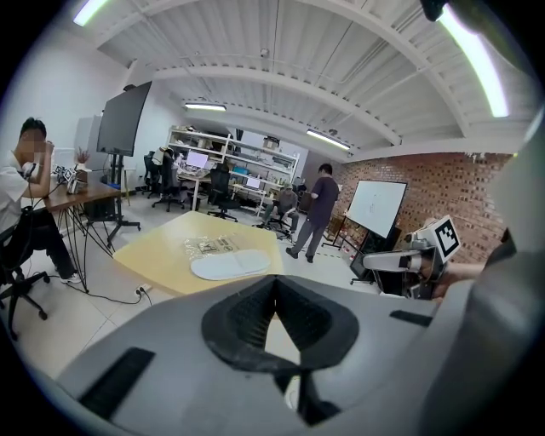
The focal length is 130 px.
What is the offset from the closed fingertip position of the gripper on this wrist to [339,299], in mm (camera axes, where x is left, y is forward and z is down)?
(-30, -47, -3)

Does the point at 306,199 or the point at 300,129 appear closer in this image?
the point at 300,129

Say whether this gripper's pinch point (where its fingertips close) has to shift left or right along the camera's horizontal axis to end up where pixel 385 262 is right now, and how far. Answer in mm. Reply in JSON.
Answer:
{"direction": "right", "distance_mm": 176}

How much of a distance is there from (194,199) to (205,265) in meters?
2.57

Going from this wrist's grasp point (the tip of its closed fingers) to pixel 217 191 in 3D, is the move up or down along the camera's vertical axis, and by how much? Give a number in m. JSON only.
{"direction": "up", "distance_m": 0.451}

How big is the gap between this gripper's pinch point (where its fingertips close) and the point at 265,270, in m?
0.40

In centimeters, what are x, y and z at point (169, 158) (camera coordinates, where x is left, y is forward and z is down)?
(192.5, 188.0, -101.2)

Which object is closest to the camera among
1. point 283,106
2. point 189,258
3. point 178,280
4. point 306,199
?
point 178,280

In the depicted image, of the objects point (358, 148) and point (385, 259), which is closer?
point (385, 259)

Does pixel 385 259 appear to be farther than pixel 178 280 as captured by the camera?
No

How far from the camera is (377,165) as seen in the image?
253.8 cm

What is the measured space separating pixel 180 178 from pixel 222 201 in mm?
1077

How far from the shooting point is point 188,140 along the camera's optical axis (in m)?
3.57

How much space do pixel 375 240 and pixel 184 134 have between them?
5.45 m

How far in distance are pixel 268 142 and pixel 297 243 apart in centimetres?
271.6

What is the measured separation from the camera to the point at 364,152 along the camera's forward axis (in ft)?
10.02

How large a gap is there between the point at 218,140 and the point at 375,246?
4.60 m

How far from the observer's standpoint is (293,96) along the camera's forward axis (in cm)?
212.9

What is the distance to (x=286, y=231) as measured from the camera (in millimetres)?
2883

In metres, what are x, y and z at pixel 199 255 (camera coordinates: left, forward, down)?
(0.282, 0.439, 0.158)

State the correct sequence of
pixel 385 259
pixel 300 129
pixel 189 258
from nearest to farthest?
pixel 385 259, pixel 189 258, pixel 300 129

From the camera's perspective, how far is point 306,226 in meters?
2.03

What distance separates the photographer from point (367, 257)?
0.19 m

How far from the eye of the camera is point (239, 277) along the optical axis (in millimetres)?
401

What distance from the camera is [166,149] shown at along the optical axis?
5.887ft

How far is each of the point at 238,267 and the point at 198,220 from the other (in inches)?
18.02

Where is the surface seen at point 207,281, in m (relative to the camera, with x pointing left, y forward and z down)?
(0.202, 0.341, 0.207)
